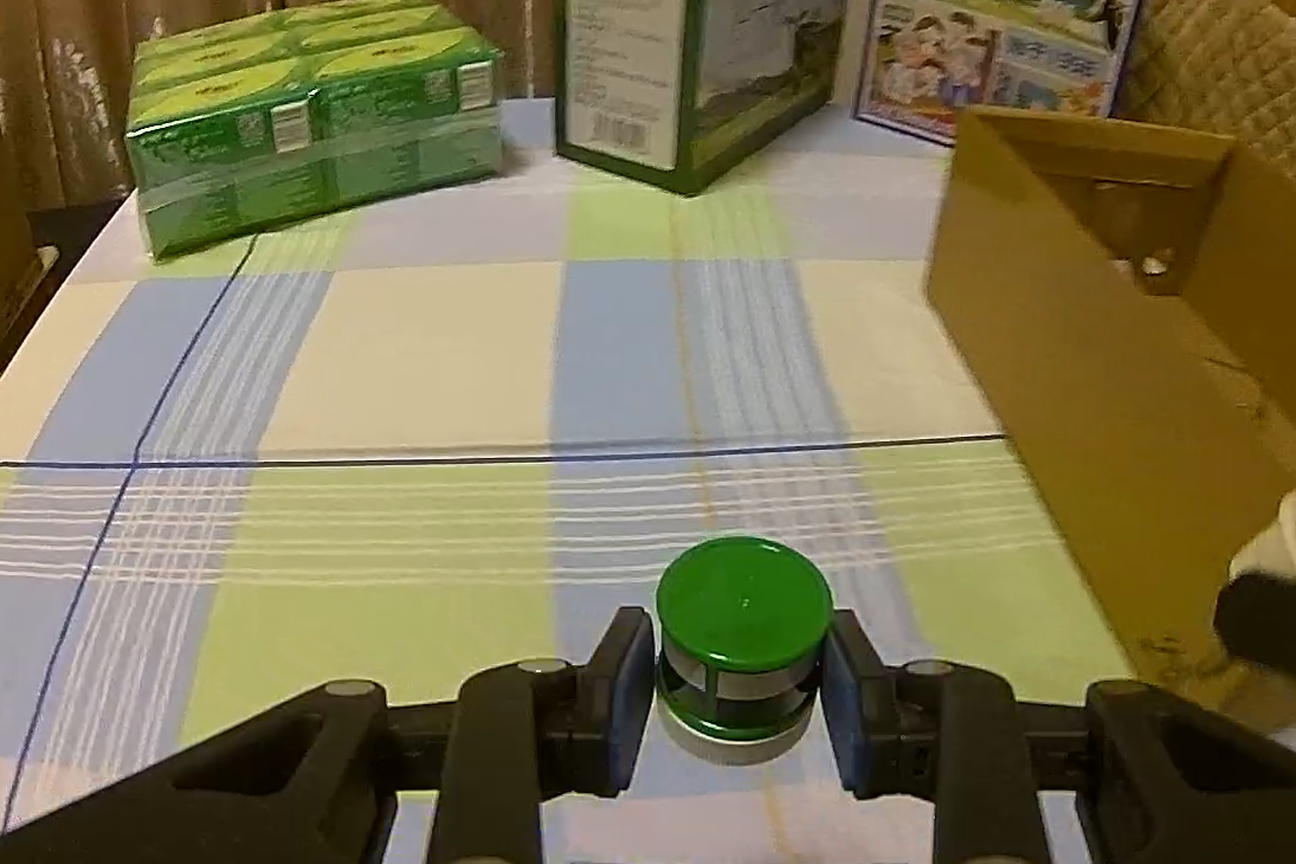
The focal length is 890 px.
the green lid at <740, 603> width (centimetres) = 3
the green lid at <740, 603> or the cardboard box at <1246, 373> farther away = cardboard box
